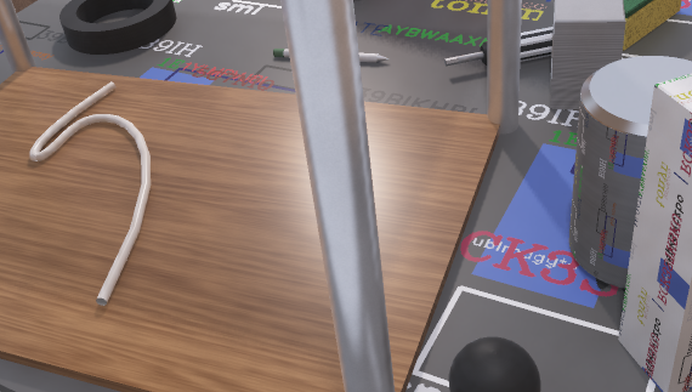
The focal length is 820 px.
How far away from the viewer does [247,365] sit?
1.432ft

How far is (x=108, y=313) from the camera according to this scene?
0.477 meters

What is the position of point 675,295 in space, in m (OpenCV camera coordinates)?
(0.145, 0.044, 0.371)

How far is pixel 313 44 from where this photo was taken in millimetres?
241

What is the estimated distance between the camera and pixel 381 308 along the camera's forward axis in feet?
1.049

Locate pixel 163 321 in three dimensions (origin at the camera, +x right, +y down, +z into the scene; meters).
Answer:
(-0.104, 0.071, 0.468)

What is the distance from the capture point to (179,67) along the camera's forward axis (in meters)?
0.715

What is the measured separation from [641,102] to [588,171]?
4.5 cm

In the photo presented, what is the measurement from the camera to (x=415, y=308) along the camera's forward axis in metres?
0.456

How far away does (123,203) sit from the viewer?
0.557 m

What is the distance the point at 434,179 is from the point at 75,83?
33.9 centimetres

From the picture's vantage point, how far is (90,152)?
24.03 inches

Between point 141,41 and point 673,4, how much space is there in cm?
46.3

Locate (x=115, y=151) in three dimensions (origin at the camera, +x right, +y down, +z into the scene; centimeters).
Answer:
(-17.2, -3.4, 60.8)

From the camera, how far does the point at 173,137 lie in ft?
2.014
